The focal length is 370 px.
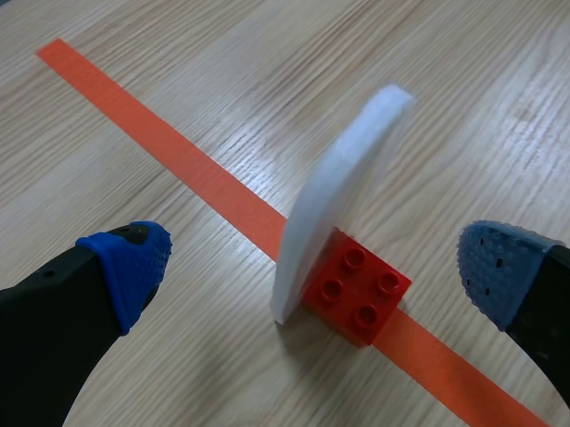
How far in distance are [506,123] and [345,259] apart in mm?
125

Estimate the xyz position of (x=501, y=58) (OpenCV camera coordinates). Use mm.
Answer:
(126, -90, 211)

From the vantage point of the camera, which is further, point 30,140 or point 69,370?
point 30,140

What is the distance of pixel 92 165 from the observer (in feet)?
0.656

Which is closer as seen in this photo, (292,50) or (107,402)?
(107,402)

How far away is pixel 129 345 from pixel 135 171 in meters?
0.089

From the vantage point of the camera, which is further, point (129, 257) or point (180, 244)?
point (180, 244)

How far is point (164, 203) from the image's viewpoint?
187 mm

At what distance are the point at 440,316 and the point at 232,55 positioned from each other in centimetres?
18.7

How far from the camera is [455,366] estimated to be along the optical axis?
14.8cm

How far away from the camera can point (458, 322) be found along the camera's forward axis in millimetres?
155

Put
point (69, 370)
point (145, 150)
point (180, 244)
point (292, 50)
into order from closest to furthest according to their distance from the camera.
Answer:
1. point (69, 370)
2. point (180, 244)
3. point (145, 150)
4. point (292, 50)

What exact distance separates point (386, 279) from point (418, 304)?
27 mm

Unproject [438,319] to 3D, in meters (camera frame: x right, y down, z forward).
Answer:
(0.067, 0.046, 0.156)

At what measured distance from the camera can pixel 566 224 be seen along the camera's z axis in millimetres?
169

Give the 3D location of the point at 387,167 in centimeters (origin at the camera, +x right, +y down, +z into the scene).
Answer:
(5.3, -2.4, 18.7)

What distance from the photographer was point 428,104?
0.201 meters

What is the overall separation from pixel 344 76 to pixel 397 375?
16.1cm

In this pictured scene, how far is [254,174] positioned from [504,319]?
0.131 m

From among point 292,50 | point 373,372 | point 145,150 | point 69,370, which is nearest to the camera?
point 69,370

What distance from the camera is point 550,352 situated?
0.266 ft

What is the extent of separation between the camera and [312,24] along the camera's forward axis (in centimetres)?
23.2

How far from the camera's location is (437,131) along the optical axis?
0.194 m
